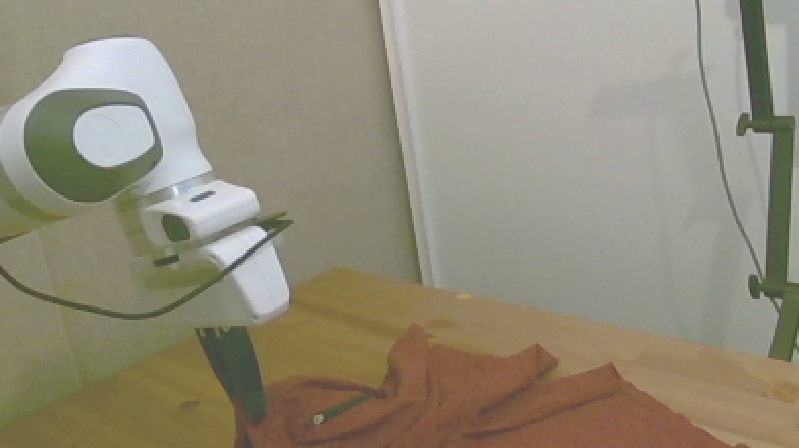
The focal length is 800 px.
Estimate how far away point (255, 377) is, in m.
0.705
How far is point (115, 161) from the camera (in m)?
0.580
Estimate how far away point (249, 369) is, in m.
0.700
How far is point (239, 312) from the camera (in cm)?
63.6
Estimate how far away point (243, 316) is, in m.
0.635
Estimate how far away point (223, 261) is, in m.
0.615
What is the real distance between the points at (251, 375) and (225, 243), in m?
0.148
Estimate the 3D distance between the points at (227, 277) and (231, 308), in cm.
2.9
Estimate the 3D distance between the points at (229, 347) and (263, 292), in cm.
9.1
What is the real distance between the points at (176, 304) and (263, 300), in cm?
12.6
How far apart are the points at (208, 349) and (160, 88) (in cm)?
23.4
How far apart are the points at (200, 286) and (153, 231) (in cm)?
6.1
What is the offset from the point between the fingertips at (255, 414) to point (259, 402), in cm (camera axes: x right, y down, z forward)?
0.5, -1.3, -0.7
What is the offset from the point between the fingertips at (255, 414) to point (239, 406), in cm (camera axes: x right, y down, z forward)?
-1.2, -1.0, -0.8
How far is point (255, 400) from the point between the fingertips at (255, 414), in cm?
1.9
